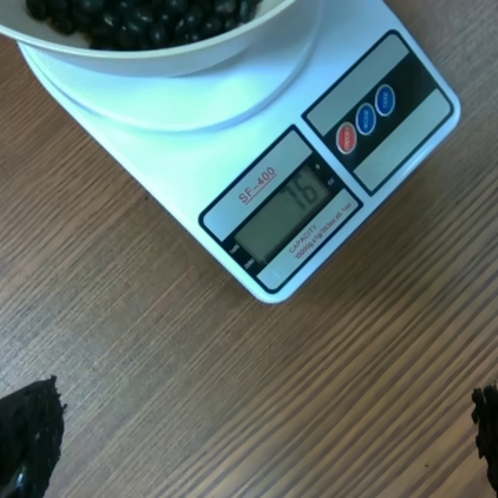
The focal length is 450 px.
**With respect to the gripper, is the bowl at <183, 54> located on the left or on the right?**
left

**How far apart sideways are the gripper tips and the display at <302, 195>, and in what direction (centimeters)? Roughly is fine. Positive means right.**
1

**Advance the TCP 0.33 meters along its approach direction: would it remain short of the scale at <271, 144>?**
No.

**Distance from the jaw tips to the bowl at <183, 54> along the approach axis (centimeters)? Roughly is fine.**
8

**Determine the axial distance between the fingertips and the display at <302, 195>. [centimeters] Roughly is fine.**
15

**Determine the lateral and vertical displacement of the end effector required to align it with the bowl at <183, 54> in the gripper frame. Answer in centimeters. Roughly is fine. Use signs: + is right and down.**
(-3, -7)

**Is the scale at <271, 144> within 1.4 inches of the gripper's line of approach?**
Yes.

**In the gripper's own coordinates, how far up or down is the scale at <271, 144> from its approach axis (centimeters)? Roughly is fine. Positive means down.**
-2

